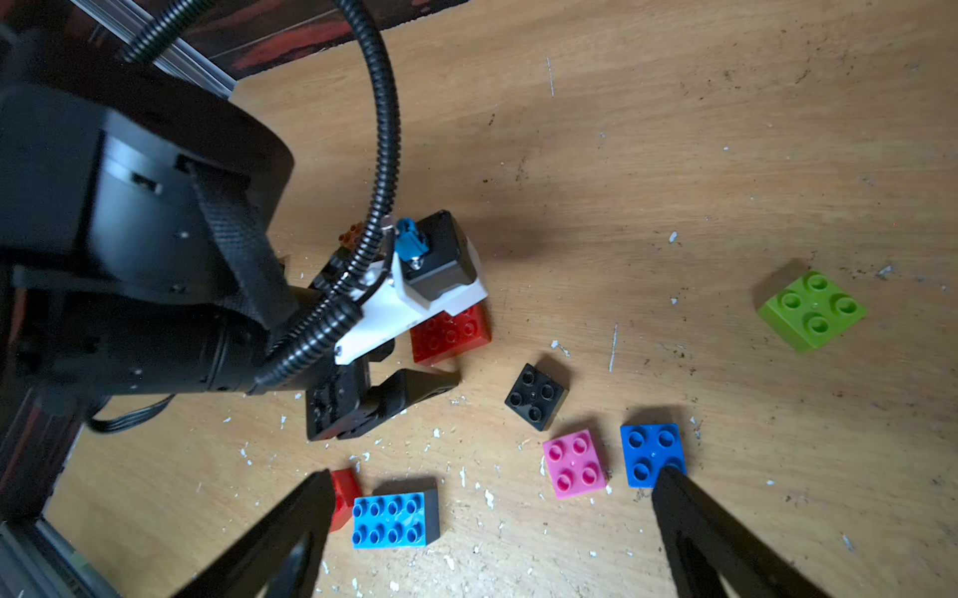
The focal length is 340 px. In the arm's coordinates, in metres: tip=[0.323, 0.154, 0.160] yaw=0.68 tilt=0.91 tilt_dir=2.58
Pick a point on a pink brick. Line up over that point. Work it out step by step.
Pink brick: pixel (575, 463)
Where the gripper would land: (567, 461)
Offset right in the picture ≈ 0.004 m
Offset up in the picture ≈ -0.002 m
Picture right, in the arm's axes = (cos(yaw), sin(yaw)) = (cos(0.68), sin(0.68)) = (0.778, 0.629)
Picture up, in the arm's axes = (-sin(yaw), cos(yaw)) = (-0.629, 0.778)
Move = offset right × picture right + offset up × picture up = 0.004 × (0.778, 0.629) + (-0.002) × (-0.629, 0.778) = (0.004, 0.001) m
Goal = tip + move = (0.323, 0.154) + (0.004, 0.001) = (0.327, 0.155) m
Distance to move = √(0.004² + 0.001²) = 0.004 m
Lined up before moving (within 0.02 m)? 0.004 < 0.02, so yes
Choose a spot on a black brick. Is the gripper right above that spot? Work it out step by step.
Black brick: pixel (537, 395)
Where the gripper would land: (567, 461)
Offset right in the picture ≈ -0.017 m
Offset up in the picture ≈ 0.037 m
Picture right, in the arm's axes = (cos(yaw), sin(yaw)) = (cos(0.68), sin(0.68)) = (0.778, 0.629)
Picture up, in the arm's axes = (-sin(yaw), cos(yaw)) = (-0.629, 0.778)
Move = offset right × picture right + offset up × picture up = -0.017 × (0.778, 0.629) + 0.037 × (-0.629, 0.778) = (-0.036, 0.018) m
Goal = tip + move = (0.323, 0.154) + (-0.036, 0.018) = (0.287, 0.172) m
Distance to move = √((-0.036)² + 0.018²) = 0.040 m
Lined up (within 0.02 m)? 0.040 ≥ 0.02, so no
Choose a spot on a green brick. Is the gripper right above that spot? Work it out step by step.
Green brick: pixel (812, 311)
Where the gripper would land: (567, 461)
Offset right in the picture ≈ 0.139 m
Offset up in the picture ≈ 0.074 m
Picture right, in the arm's axes = (cos(yaw), sin(yaw)) = (cos(0.68), sin(0.68)) = (0.778, 0.629)
Picture up, in the arm's axes = (-sin(yaw), cos(yaw)) = (-0.629, 0.778)
Move = offset right × picture right + offset up × picture up = 0.139 × (0.778, 0.629) + 0.074 × (-0.629, 0.778) = (0.062, 0.145) m
Goal = tip + move = (0.323, 0.154) + (0.062, 0.145) = (0.385, 0.299) m
Distance to move = √(0.062² + 0.145²) = 0.158 m
Lined up (within 0.02 m)? 0.158 ≥ 0.02, so no
